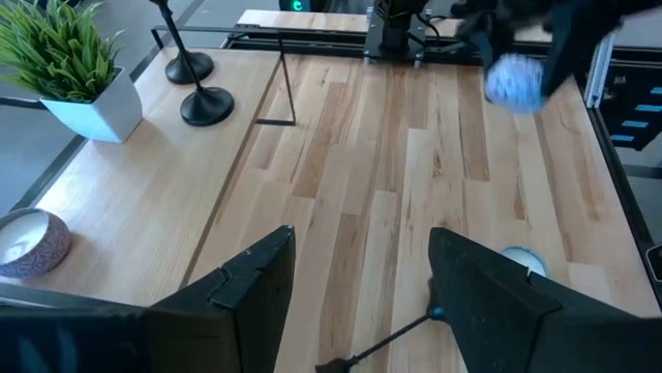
Prompt: From the camera, how far is the surface at 305,177?
[1] 114.0 cm
[2] 79.6 cm
[3] 55.6 cm
[4] 163.2 cm
Response: [3] 55.6 cm

Prompt: When you look at this photo, can you tell me which of the two, the surface at 601,133 or the surface at 452,261, is positioned farther away from the camera that took it?
[1] the surface at 452,261
[2] the surface at 601,133
Response: [2] the surface at 601,133

Prompt: From the surface at 452,261, how far is the surface at 53,240?
[1] 36.3 cm
[2] 17.0 cm
Response: [1] 36.3 cm

Prompt: What distance separates the surface at 197,121 from the camera?
[1] 71.1 cm
[2] 206.9 cm
[3] 41.7 cm
[4] 121.3 cm
Response: [3] 41.7 cm

Prompt: Which has the larger distance to the camera, the surface at 181,288 or the surface at 190,80?
[1] the surface at 181,288
[2] the surface at 190,80
Response: [2] the surface at 190,80

Prompt: the depth at the surface at 53,240?
[1] 62.8 cm
[2] 30.6 cm
[3] 128.9 cm
[4] 14.9 cm
Response: [2] 30.6 cm

Prompt: Next, the distance between the surface at 197,121 and the surface at 601,133.
[1] 43.4 cm
[2] 65.6 cm
Response: [2] 65.6 cm

